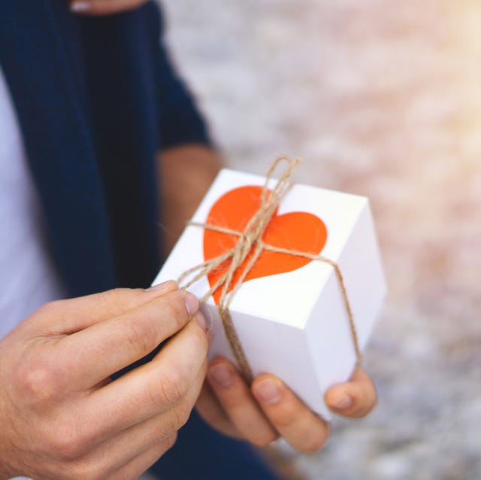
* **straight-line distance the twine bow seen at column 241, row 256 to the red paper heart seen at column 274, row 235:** 2 cm.
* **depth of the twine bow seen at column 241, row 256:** 41 cm.
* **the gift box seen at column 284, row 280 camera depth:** 40 cm.
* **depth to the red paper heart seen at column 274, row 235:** 42 cm.
